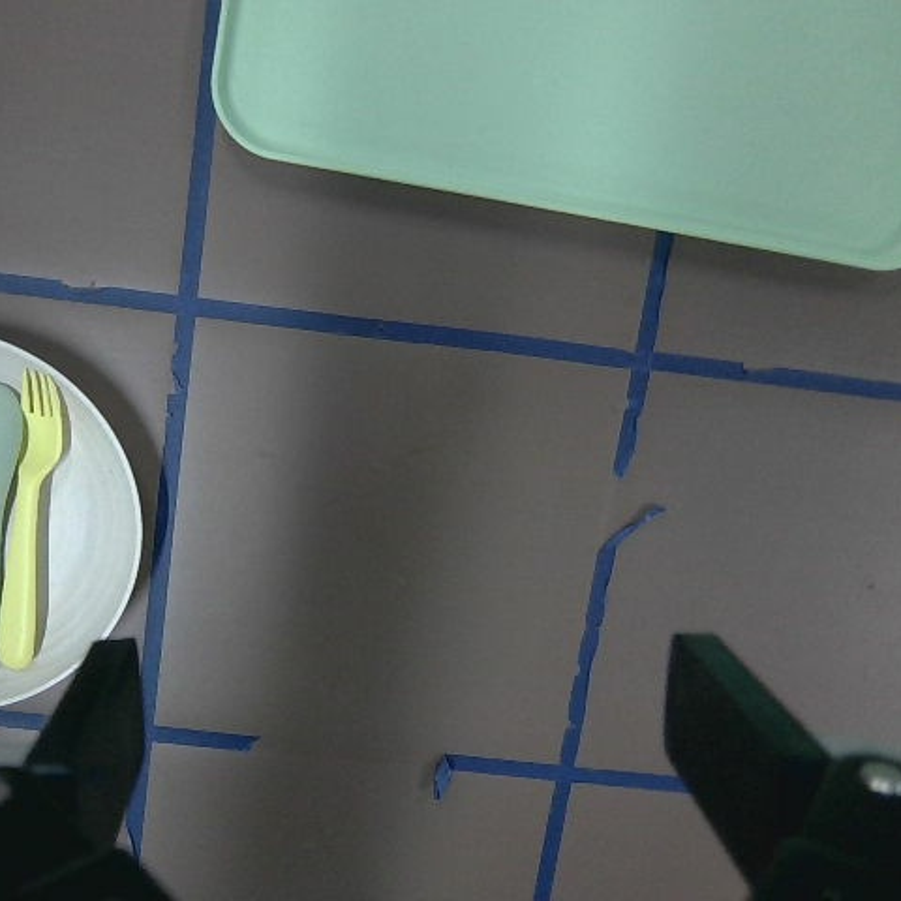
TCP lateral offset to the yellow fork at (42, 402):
16.6 centimeters left
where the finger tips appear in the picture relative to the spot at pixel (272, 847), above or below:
above
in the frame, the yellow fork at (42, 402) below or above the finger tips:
above
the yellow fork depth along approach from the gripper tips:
28.4 centimeters
